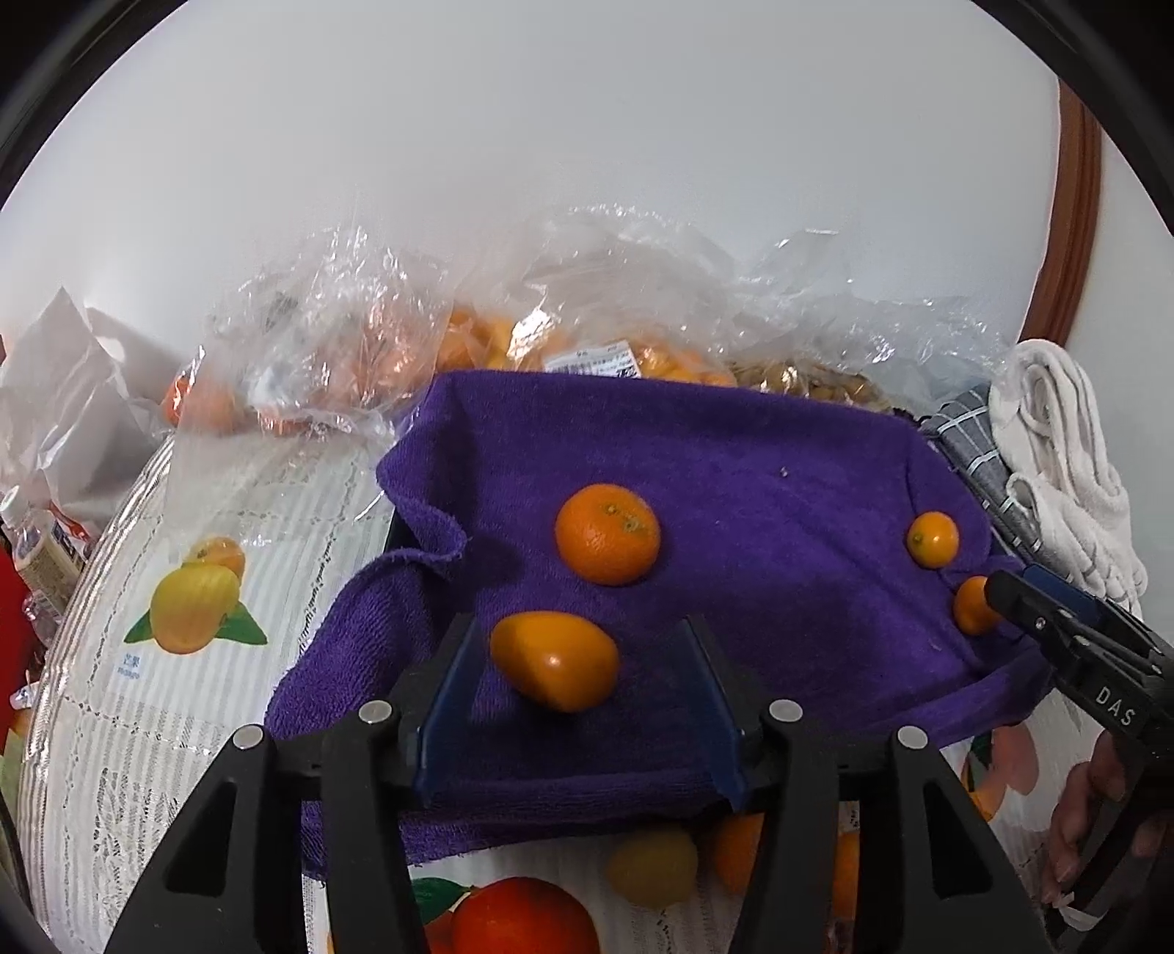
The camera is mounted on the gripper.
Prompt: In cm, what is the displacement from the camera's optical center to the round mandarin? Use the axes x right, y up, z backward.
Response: [1.0, -0.9, -16.4]

